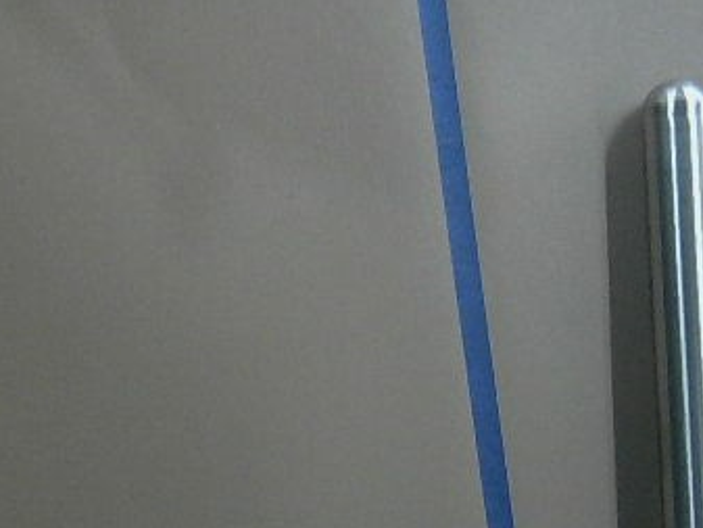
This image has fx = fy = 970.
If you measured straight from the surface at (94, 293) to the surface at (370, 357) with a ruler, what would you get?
approx. 10.1cm

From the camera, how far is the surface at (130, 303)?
approx. 35.4cm

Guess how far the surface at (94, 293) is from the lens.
approx. 35.4cm

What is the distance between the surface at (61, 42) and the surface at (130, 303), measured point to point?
approx. 9.4cm

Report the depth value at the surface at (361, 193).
approx. 34.8cm

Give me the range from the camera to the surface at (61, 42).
approx. 34.7cm

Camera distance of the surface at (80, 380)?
approx. 35.7cm

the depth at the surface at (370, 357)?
approx. 35.4cm

